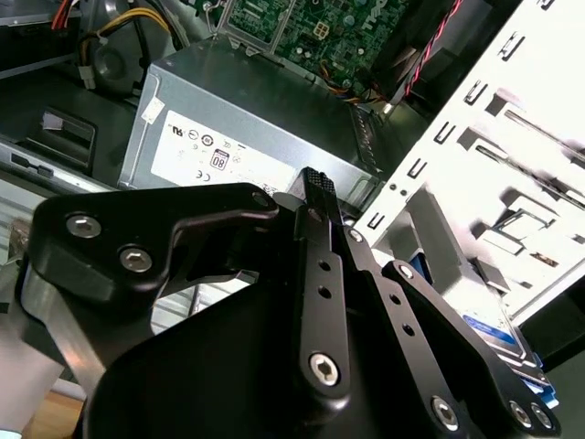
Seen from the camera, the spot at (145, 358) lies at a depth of 6.1cm.
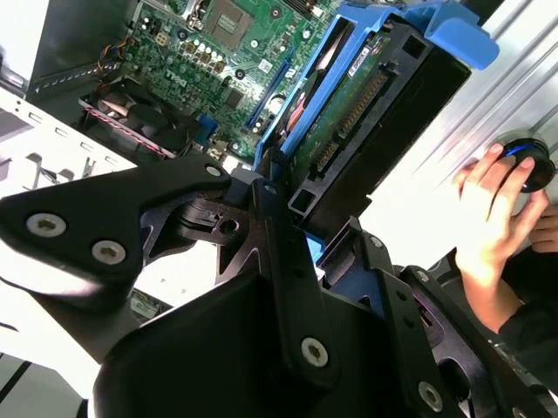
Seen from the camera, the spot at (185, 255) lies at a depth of 57.0cm.
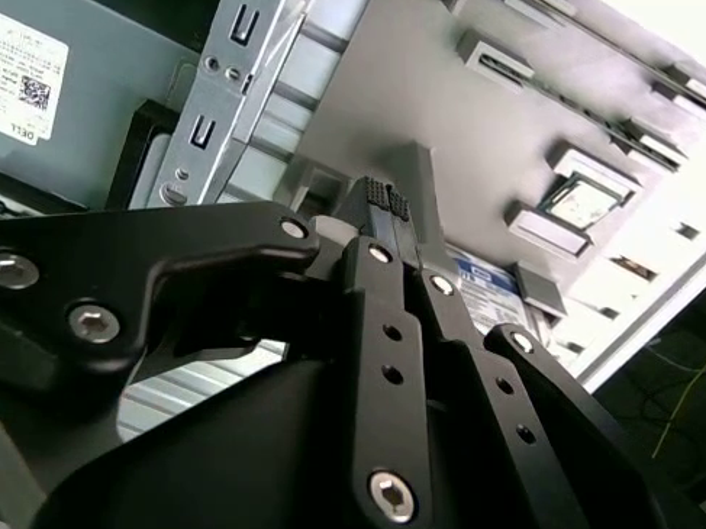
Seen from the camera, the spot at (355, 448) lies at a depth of 6.8cm.
